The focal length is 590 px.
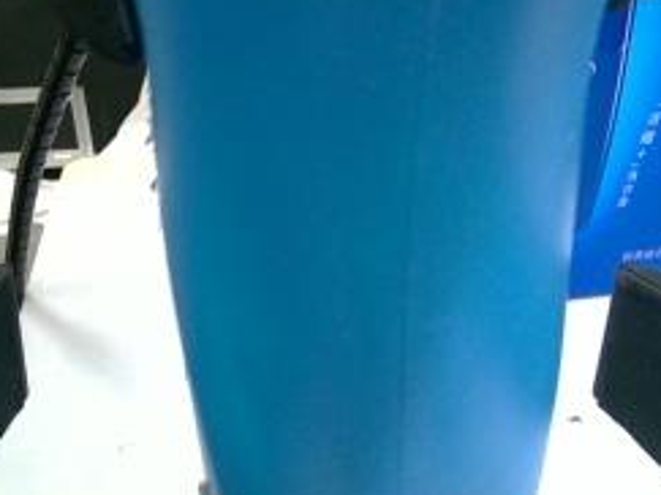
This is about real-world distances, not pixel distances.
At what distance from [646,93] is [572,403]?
0.479ft

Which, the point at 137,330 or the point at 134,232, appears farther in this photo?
the point at 134,232

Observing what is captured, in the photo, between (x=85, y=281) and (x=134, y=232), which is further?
(x=134, y=232)

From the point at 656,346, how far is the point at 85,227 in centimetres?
38.0

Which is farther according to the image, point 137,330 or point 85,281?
point 85,281

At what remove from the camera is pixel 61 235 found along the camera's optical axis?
0.387 m

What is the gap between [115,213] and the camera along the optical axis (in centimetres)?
41.8

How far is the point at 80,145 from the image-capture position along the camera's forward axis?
1768mm

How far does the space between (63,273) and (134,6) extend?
0.318 m

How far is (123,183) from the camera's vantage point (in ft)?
1.509

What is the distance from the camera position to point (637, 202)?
1.072 ft

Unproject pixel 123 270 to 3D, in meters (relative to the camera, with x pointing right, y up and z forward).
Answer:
(-0.129, -0.014, 0.355)

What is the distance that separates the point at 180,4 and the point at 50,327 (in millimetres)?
293

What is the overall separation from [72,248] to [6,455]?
0.556 feet

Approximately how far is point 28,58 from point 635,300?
1.948 meters

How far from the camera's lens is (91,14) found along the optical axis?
6.8 centimetres

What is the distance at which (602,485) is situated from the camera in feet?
0.810

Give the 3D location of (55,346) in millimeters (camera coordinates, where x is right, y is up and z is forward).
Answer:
(-143, -52, 292)

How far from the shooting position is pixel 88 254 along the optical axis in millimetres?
369

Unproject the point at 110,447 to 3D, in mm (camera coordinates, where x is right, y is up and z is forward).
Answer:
(-94, -86, 242)

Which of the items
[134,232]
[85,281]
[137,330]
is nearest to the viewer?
[137,330]

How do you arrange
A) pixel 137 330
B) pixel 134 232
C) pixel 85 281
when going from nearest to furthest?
pixel 137 330, pixel 85 281, pixel 134 232

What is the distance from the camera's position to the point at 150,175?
0.476 meters
